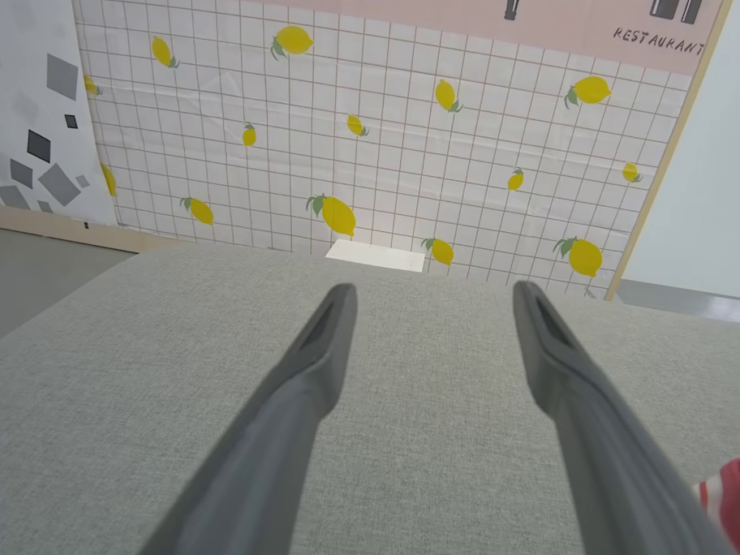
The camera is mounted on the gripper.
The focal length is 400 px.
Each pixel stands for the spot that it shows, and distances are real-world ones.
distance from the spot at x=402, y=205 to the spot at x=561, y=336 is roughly 33.6 inches
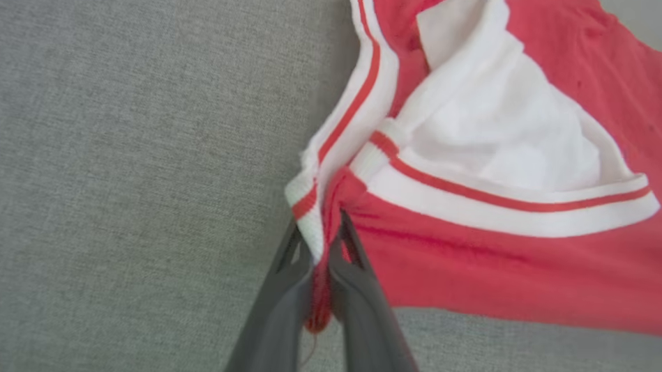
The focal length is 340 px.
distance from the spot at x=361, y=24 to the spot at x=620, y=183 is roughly 6.4 inches
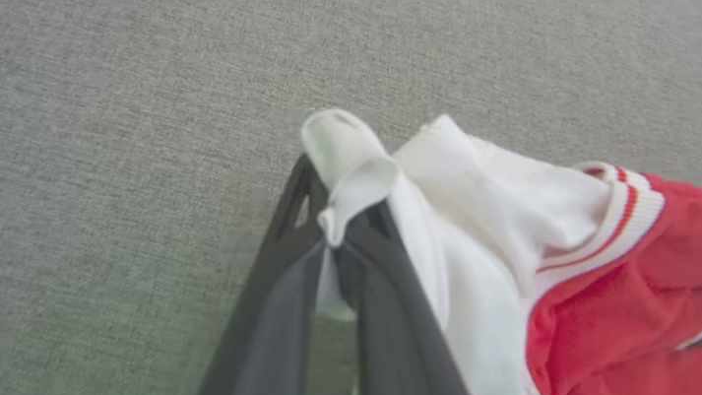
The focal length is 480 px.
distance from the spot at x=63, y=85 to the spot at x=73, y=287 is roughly 2.5 inches
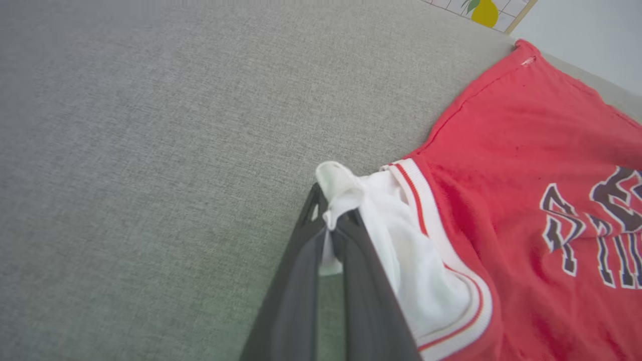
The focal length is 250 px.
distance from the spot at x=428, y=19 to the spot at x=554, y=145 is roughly 7.3 inches
